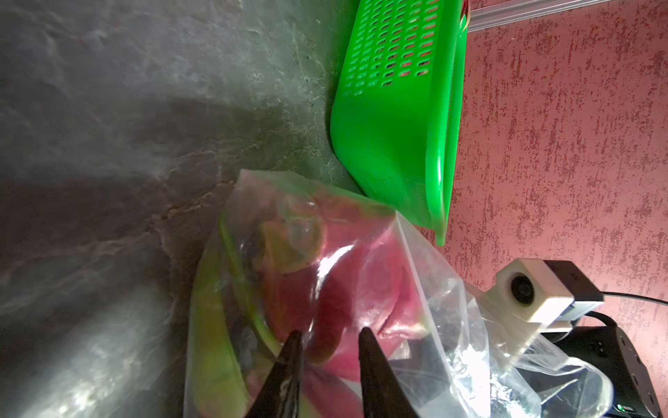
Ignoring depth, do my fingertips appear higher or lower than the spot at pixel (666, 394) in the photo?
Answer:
Higher
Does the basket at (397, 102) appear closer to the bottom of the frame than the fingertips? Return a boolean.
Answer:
False
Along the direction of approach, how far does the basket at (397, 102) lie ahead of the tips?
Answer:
About 10.5 centimeters
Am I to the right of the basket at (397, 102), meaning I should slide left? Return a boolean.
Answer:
False
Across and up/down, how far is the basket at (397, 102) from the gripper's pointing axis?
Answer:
Right by 4.3 centimeters / up by 7.6 centimeters
